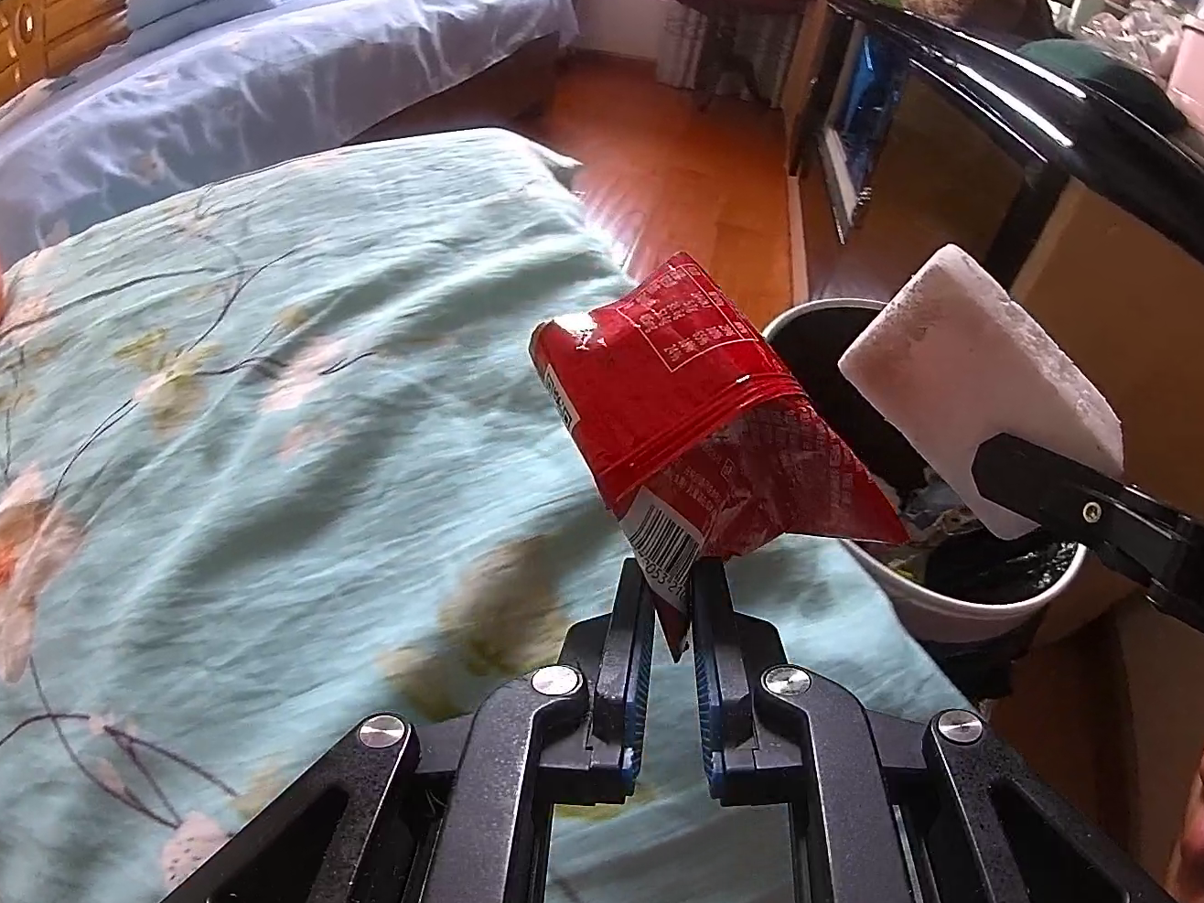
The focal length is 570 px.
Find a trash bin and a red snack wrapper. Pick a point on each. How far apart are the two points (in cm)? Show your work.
Trash bin: pixel (968, 609), depth ≈ 18.7 cm
Red snack wrapper: pixel (703, 408), depth ≈ 10.3 cm
Gap in the image plane ≈ 13.1 cm
Depth gap = 18.7 - 10.3 = 8.4 cm
Distance = √(gap in the image plane² + depth gap²) = √(13.1² + 8.4²) = 15.6 cm
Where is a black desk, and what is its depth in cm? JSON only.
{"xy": [1059, 97], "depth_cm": 23.3}
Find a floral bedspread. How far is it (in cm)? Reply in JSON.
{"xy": [235, 426], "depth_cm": 16.8}
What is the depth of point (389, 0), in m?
0.74
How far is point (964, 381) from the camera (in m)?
0.13
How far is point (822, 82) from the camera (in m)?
1.08
